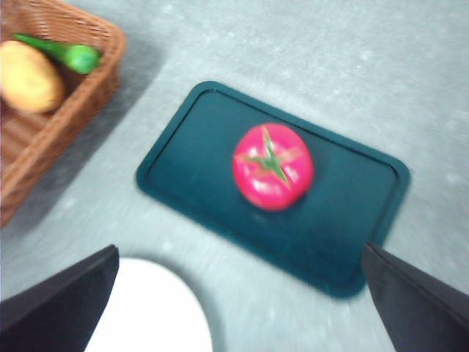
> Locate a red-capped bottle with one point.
I don't see the red-capped bottle anywhere in the frame.
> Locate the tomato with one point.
column 272, row 166
